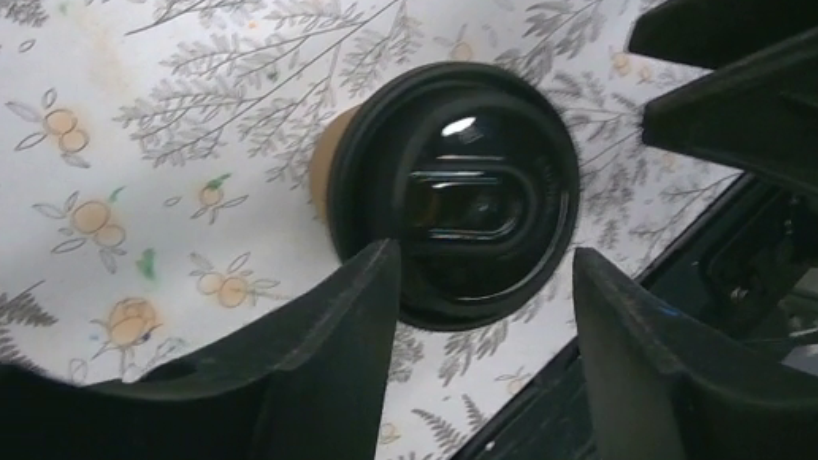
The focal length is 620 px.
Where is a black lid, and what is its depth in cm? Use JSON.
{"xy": [455, 162], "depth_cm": 18.3}
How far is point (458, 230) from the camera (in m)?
0.191
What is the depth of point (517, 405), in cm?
34.1
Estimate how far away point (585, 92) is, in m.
0.343
